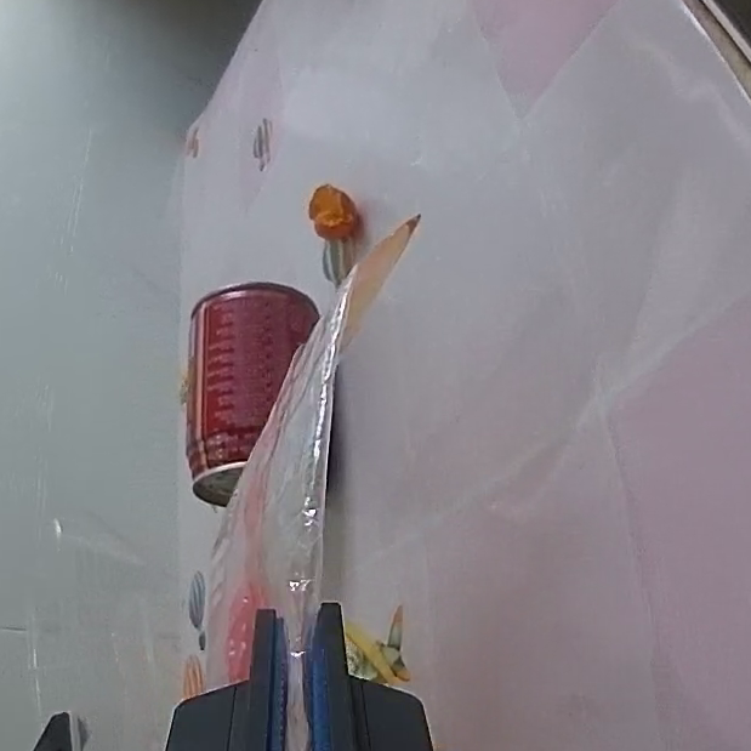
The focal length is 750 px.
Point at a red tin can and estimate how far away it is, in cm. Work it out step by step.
Location: (249, 330)
Endpoints: (186, 455), (271, 283)
Size in pixels = √((271 − 186)² + (455 − 283)²) = 192 px
Real size ≈ 8.7 cm
Depth = focal length × real size ÷ size in pixels = 750 × 8.7 ÷ 192 = 34.0 cm
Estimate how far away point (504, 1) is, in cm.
22.0
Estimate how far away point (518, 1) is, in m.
0.211
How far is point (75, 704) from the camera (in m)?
0.607
